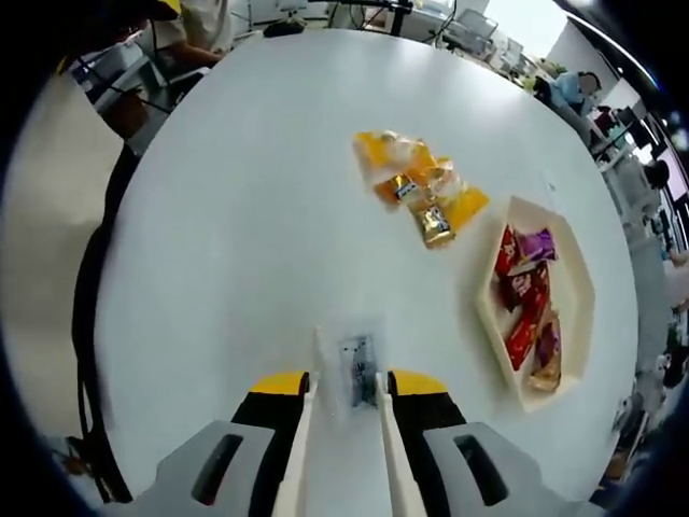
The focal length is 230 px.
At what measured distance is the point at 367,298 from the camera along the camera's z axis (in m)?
0.158

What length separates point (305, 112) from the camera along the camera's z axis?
0.689 feet

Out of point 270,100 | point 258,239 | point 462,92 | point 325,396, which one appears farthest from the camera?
point 462,92

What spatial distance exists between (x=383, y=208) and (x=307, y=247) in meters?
0.069

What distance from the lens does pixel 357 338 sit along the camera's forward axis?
0.149 m

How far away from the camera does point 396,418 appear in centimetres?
6.5

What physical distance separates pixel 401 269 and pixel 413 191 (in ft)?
0.222

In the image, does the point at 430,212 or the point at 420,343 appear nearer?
the point at 420,343

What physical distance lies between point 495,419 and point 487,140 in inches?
13.05

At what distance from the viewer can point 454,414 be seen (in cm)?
6.0

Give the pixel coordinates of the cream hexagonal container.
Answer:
(480, 282)

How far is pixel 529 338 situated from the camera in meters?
0.137

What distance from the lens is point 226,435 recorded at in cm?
4.8

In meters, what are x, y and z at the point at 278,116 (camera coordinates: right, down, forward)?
(-0.078, -0.164, 0.205)

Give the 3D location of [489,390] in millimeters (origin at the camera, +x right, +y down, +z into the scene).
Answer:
(119, 106, 145)

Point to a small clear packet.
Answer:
(353, 372)

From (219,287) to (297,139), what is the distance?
0.505ft

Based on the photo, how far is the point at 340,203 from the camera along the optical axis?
17.8 centimetres
